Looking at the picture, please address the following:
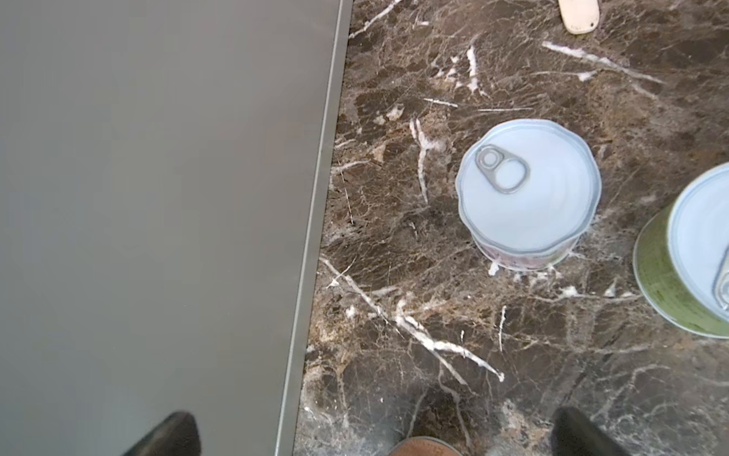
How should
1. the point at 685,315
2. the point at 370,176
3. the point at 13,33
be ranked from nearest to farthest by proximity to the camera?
the point at 13,33, the point at 685,315, the point at 370,176

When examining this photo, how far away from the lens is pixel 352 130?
331 mm

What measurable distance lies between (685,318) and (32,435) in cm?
29.8

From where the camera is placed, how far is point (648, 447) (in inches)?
8.08

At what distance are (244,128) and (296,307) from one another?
13.1 centimetres

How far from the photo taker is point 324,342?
0.296 metres

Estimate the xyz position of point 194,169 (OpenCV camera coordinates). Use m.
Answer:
(-0.092, -0.030, 0.202)

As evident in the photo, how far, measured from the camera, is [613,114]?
0.249m

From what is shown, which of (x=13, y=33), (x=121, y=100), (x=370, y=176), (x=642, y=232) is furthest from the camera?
(x=370, y=176)

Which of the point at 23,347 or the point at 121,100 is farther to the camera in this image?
the point at 121,100

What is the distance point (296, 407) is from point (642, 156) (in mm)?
298

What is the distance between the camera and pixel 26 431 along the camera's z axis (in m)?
0.137

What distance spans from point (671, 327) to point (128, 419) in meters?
0.291

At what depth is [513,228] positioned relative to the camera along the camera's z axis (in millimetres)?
204

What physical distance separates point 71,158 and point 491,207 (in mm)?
199

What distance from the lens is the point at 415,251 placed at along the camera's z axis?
0.283 meters

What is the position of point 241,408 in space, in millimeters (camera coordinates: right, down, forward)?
(-78, 107, 239)

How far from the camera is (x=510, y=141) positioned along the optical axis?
212 mm

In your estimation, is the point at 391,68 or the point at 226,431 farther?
the point at 391,68

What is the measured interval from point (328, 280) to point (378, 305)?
0.049 m

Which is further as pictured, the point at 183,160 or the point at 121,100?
the point at 183,160

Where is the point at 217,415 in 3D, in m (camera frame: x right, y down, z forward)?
(-0.086, 0.103, 0.221)

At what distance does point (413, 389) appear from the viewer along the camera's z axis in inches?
10.33
